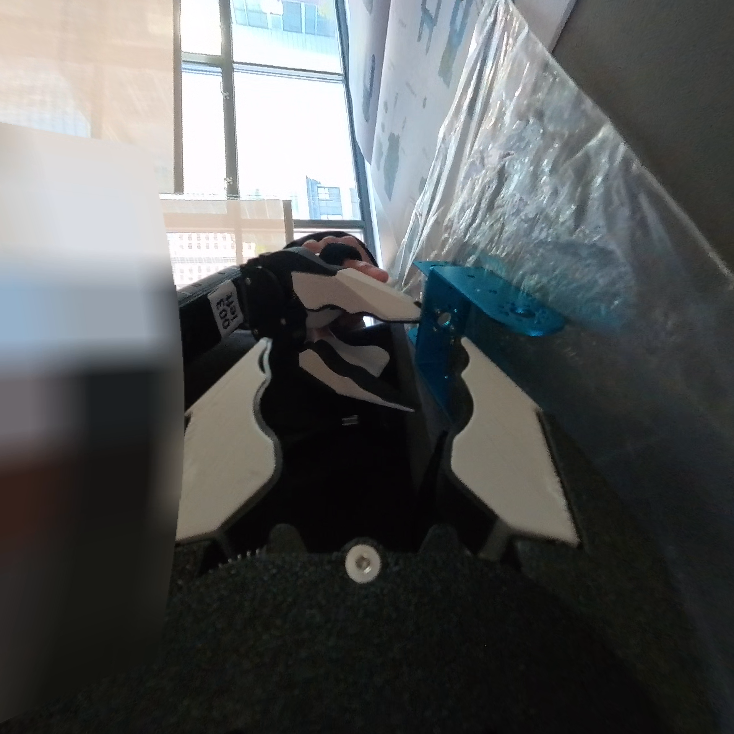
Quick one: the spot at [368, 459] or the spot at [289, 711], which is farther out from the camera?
the spot at [368, 459]
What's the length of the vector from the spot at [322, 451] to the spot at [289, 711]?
9.4 inches
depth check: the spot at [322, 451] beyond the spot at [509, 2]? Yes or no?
yes
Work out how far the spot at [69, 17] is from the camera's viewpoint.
68.0 inches
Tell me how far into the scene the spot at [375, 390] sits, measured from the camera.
8.3 inches
